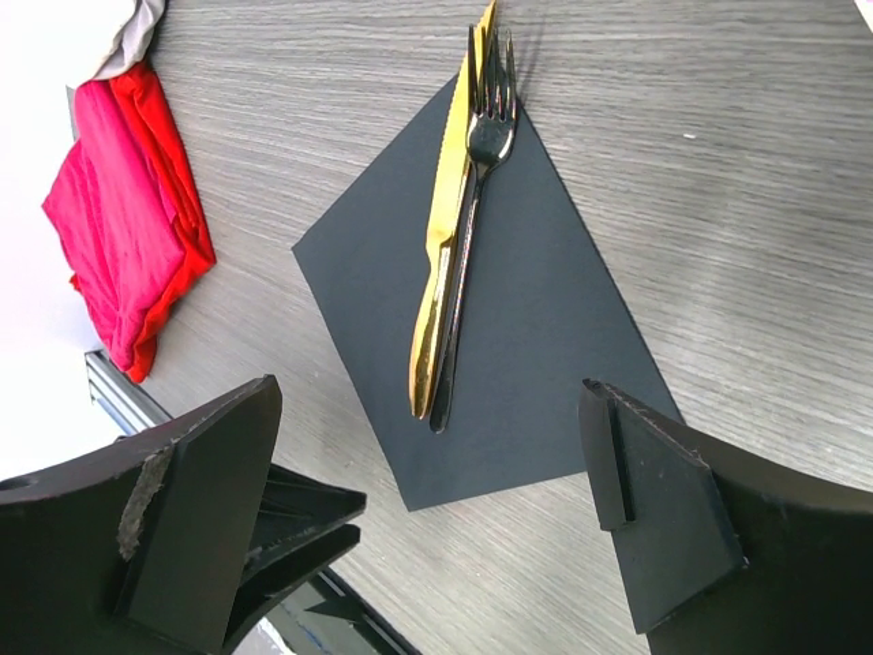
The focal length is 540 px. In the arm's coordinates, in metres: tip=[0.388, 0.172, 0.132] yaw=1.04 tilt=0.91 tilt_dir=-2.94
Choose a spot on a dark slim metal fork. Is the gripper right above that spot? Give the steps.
Dark slim metal fork: at (489, 135)
Going straight down, the gripper lands at: (604, 320)
Error right in the image ≈ -0.060 m
Error up in the image ≈ 0.080 m
Image right, in the arm's axes = (cos(yaw), sin(yaw)) = (cos(1.04), sin(1.04)) = (0.506, 0.862)
Image up, in the arm's axes = (-sin(yaw), cos(yaw)) = (-0.862, 0.506)
Move = error right × image right + error up × image up = -0.060 × (0.506, 0.862) + 0.080 × (-0.862, 0.506) = (-0.099, -0.011) m
Target = tip + move = (0.388, 0.172) + (-0.099, -0.011) = (0.289, 0.161) m
Distance to move = √((-0.099)² + (-0.011)²) = 0.100 m
Lined up (within 0.02 m)? 0.100 ≥ 0.02, so no
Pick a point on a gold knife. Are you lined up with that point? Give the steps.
Gold knife: at (453, 169)
Going straight down, the gripper lands at: (604, 320)
Error right in the image ≈ -0.080 m
Error up in the image ≈ 0.065 m
Image right, in the arm's axes = (cos(yaw), sin(yaw)) = (cos(1.04), sin(1.04)) = (0.506, 0.862)
Image up, in the arm's axes = (-sin(yaw), cos(yaw)) = (-0.862, 0.506)
Move = error right × image right + error up × image up = -0.080 × (0.506, 0.862) + 0.065 × (-0.862, 0.506) = (-0.097, -0.036) m
Target = tip + move = (0.388, 0.172) + (-0.097, -0.036) = (0.291, 0.136) m
Distance to move = √((-0.097)² + (-0.036)²) = 0.103 m
Lined up (within 0.02 m)? 0.103 ≥ 0.02, so no
